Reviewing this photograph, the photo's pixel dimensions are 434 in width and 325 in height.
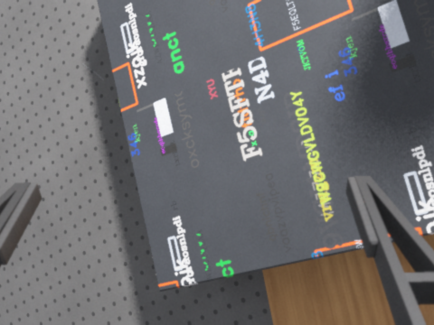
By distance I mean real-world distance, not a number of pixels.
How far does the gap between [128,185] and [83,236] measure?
4.5 centimetres

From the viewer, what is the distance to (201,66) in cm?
18.9

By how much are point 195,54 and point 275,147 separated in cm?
5.3

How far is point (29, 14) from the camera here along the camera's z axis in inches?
12.20

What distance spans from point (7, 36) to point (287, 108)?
23.3 cm

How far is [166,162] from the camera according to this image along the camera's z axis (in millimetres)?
196

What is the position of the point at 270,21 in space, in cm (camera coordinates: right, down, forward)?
(2.0, -5.3, 17.5)

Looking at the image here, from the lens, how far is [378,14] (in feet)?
0.511

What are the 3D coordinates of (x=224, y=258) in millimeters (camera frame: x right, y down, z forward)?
(3, 38, 181)

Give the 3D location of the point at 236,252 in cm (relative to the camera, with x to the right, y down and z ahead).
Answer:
(0.8, 3.5, 17.9)

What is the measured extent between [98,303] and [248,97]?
16.5 cm

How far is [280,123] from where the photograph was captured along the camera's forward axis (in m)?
0.172

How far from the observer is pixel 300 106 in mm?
168

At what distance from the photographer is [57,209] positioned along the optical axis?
0.292 meters

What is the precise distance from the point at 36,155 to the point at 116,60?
12.2cm

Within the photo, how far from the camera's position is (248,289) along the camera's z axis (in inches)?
8.96

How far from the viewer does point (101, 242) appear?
0.899 feet

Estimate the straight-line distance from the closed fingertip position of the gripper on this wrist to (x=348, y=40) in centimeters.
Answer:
9.2

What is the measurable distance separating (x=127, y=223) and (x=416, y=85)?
175 mm
